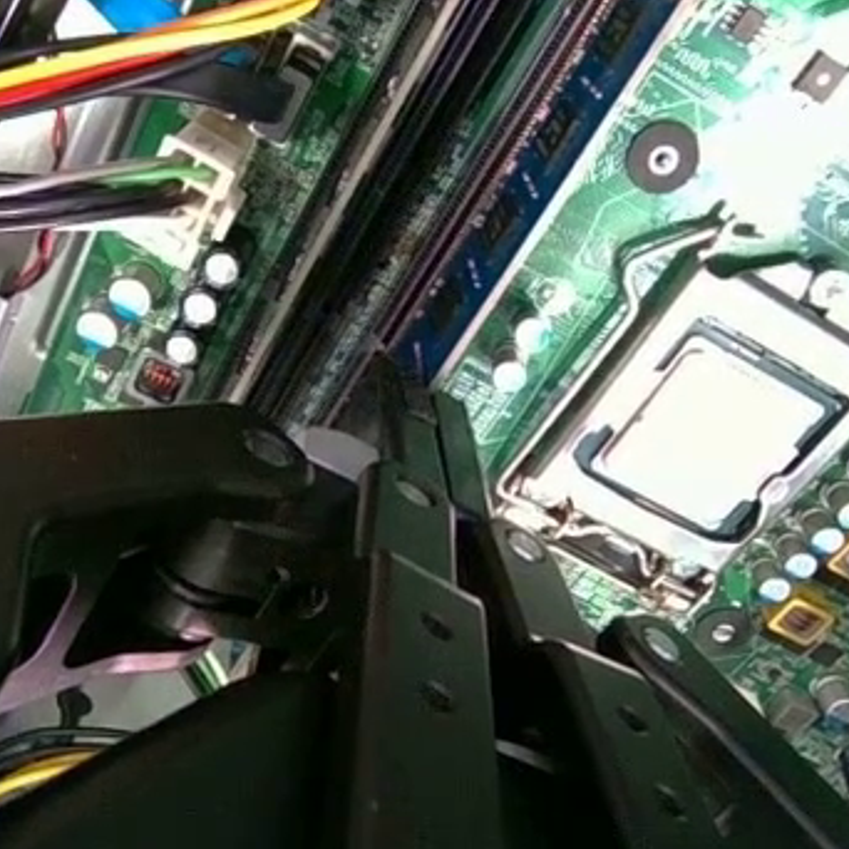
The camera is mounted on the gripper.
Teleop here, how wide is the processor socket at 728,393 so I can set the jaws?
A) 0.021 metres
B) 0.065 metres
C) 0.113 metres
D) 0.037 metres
B) 0.065 metres
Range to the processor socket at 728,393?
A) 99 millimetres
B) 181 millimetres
B) 181 millimetres
